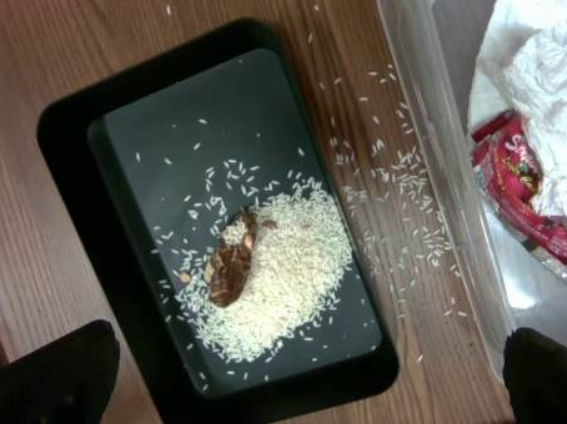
Query: What's the offset between my fingertips and the black tray at x=219, y=81, per axis of my own frame? (in centimetres)
Result: left 6.9, then up 2.1, then forward 23.4
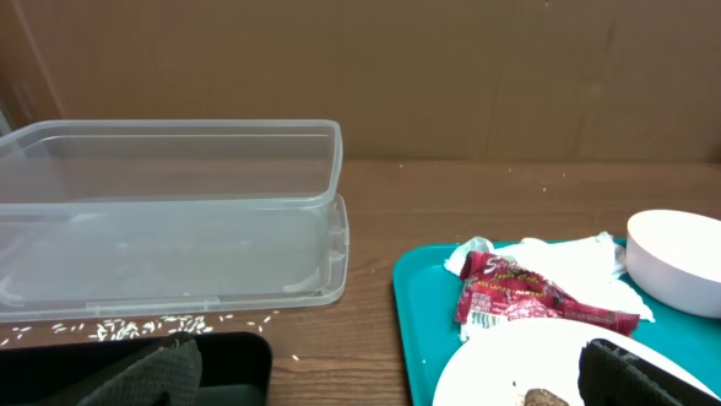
Query: What's the offset between my fingertips and the black tray at x=41, y=371, per axis of my own frame? (in centimetres)
Result: left 22.2, then down 12.7, then forward 10.9
